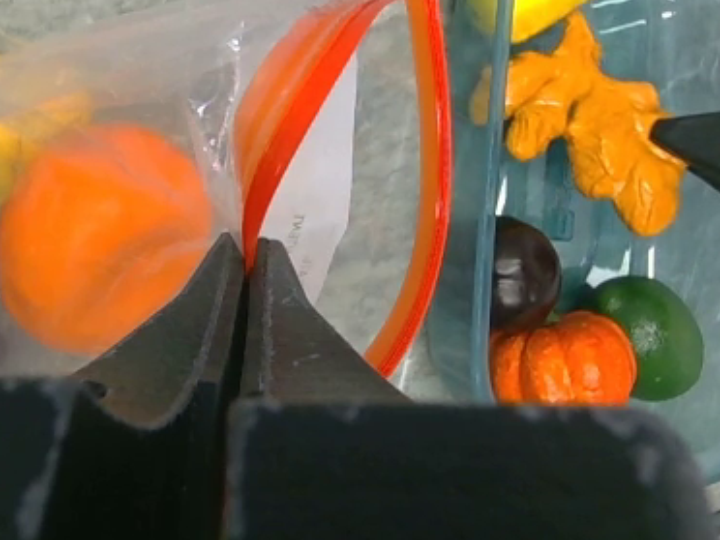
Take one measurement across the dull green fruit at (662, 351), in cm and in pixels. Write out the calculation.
Real span ≈ 7.5 cm
Endpoints: (622, 277), (684, 393)
Span in the image = √((684 − 622)² + (393 − 277)²) = 132 px
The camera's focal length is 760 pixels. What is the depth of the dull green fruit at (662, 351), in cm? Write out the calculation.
Distance from the camera = focal length × real span ÷ span in the image = 760 × 7.5 ÷ 132 = 43.2 cm
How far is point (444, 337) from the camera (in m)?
0.395
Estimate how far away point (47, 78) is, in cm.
29.7
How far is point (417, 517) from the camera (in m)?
0.030
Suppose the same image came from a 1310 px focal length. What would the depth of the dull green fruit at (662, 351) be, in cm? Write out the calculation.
Distance from the camera = focal length × real span ÷ span in the image = 1310 × 7.5 ÷ 132 = 74.4 cm
